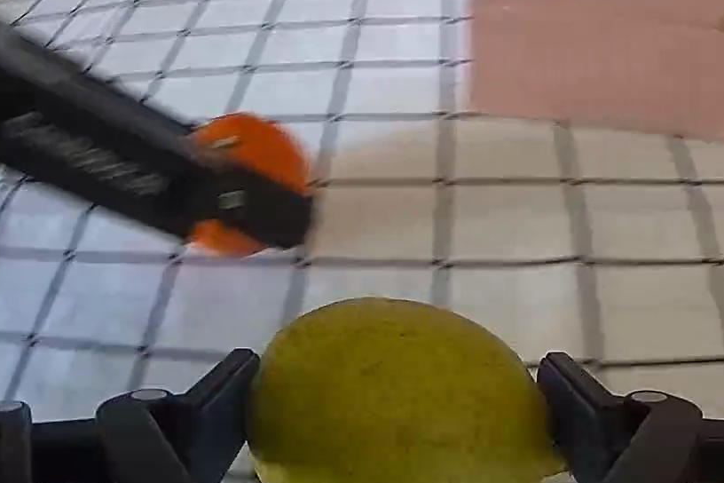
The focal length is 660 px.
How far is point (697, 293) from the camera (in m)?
0.201
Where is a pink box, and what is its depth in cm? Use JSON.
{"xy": [688, 59], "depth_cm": 22.8}
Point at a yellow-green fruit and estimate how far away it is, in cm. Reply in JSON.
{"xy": [397, 423], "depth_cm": 10.0}
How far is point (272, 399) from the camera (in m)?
0.110
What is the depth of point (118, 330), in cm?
20.8
